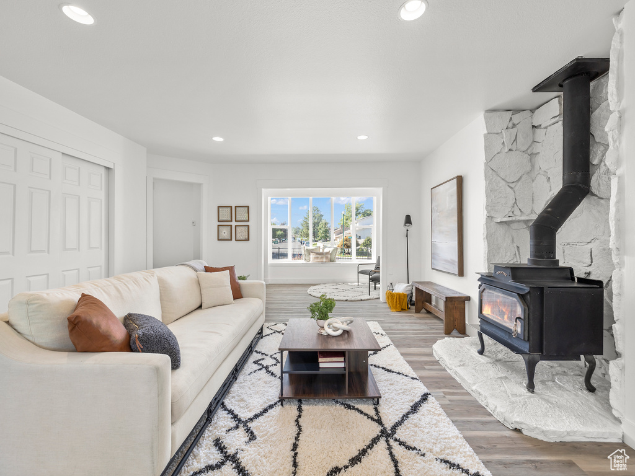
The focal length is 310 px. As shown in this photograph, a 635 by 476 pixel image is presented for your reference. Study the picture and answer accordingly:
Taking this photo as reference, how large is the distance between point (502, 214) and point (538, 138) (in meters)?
0.83

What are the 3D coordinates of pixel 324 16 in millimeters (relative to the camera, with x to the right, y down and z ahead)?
(38, -1307, 1812)

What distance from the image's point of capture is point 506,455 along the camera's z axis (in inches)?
64.8

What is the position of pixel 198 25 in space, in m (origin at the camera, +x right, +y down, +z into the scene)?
(-0.73, -1.31, 1.90)

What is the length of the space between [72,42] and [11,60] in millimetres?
664

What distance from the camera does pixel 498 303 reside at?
2529 millimetres

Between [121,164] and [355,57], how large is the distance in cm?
347

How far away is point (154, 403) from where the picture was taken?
132 centimetres

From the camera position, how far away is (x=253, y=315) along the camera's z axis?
3.15m

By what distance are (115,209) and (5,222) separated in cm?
142

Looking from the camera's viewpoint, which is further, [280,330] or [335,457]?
[280,330]

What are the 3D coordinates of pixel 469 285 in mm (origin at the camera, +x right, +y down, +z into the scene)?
(1823, 571, 3697)

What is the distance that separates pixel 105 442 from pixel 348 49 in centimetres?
260

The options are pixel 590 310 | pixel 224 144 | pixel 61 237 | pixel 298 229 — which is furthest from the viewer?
pixel 298 229

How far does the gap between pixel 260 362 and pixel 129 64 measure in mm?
2674

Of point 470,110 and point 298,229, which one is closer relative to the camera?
point 470,110

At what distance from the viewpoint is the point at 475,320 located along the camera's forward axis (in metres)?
3.58

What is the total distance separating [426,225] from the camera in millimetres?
5195

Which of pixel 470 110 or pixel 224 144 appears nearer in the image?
pixel 470 110

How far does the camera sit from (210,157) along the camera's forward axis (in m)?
5.16

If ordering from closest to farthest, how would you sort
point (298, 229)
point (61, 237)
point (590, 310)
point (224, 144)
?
point (590, 310) → point (61, 237) → point (224, 144) → point (298, 229)

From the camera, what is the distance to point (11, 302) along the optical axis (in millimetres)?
1462

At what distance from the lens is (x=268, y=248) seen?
26.6 feet
